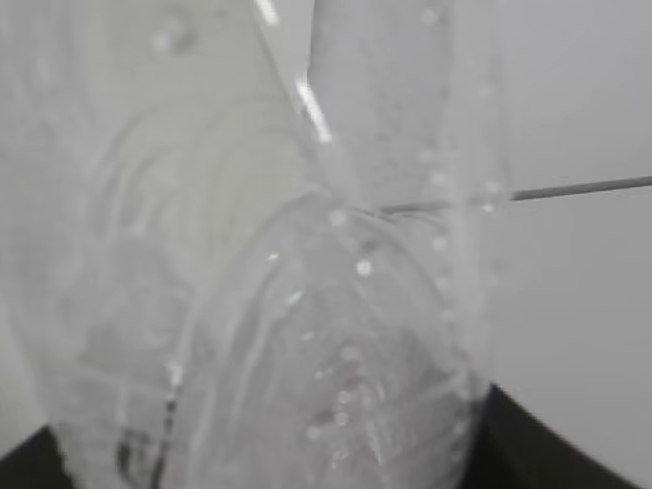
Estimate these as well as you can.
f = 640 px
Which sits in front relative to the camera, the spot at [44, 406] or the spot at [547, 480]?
The spot at [547, 480].
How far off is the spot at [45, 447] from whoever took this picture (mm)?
81 millimeters.
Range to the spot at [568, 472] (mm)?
76 millimeters.
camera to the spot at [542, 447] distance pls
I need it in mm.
82 millimeters.
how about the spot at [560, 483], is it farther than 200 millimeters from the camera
No.
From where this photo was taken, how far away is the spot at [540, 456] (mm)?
79 millimeters.
